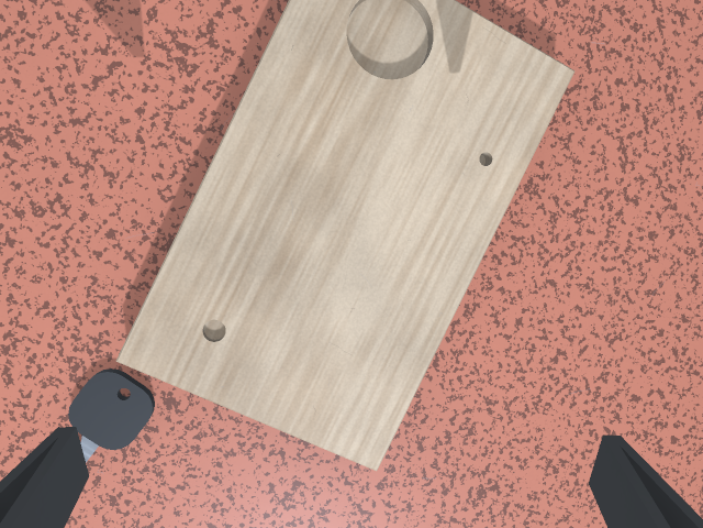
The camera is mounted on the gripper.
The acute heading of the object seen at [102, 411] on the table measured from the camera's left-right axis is 52 degrees.
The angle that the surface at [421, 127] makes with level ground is 0 degrees.
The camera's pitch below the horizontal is 81 degrees.
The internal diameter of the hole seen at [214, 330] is 7 mm.
